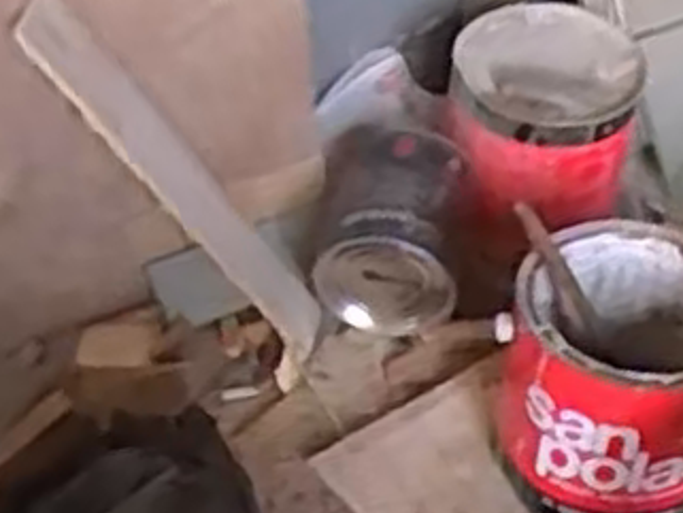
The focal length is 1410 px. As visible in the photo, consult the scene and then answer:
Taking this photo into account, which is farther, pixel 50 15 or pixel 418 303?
pixel 418 303

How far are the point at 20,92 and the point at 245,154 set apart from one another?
22.0 cm

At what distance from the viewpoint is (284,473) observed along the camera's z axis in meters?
1.020

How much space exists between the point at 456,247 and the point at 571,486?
283 mm

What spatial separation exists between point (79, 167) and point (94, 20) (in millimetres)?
108

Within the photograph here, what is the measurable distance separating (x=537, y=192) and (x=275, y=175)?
0.695 ft

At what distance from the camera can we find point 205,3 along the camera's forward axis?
3.433ft

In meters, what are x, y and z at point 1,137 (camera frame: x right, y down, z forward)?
(-0.244, -0.085, 0.993)

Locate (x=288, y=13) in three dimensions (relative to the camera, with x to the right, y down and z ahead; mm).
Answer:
(-41, -187, 1080)

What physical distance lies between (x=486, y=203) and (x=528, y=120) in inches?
3.24

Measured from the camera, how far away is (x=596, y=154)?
1.122 m

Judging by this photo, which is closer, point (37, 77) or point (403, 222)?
point (37, 77)

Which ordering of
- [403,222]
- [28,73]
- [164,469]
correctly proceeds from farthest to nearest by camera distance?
1. [403,222]
2. [28,73]
3. [164,469]

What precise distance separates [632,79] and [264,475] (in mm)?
428

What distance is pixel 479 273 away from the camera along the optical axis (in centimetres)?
119.8

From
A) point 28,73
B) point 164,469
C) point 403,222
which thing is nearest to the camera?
point 164,469

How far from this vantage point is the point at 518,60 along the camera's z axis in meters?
1.152

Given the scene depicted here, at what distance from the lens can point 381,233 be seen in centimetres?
105.4

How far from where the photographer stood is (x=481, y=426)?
3.458 ft

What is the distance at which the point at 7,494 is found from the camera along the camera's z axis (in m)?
0.997

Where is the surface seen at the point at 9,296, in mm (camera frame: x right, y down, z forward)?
(-259, 32, 1084)

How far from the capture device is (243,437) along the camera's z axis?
41.70 inches
